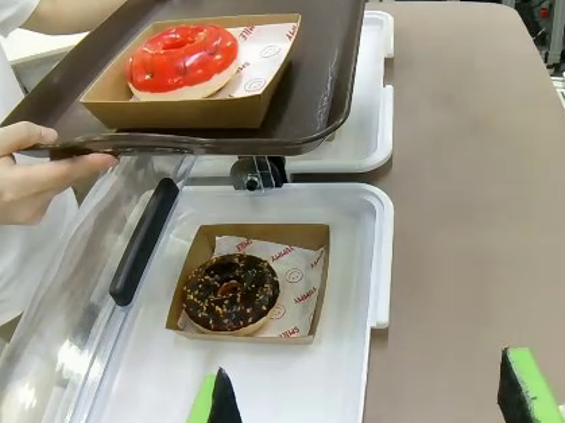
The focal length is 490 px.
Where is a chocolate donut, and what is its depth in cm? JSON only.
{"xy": [232, 293], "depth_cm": 45.0}
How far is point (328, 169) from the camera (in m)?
0.567
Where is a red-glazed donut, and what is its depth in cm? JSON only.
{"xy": [186, 61], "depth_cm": 33.9}
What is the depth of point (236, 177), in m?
0.540
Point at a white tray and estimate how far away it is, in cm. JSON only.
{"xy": [360, 144], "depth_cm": 61.5}
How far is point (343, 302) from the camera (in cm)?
46.1
